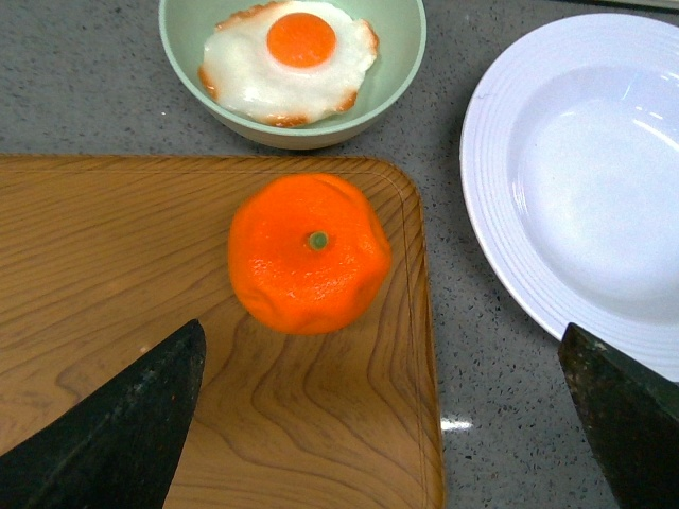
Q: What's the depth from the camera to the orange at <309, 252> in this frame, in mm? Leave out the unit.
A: 171
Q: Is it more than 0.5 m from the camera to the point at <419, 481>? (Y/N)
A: N
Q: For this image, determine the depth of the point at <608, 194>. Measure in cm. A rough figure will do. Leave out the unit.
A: 27
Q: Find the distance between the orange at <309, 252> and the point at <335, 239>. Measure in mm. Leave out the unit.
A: 12
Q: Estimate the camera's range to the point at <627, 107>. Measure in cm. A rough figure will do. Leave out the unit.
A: 28
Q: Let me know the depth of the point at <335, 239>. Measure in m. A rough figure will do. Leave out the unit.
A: 0.17
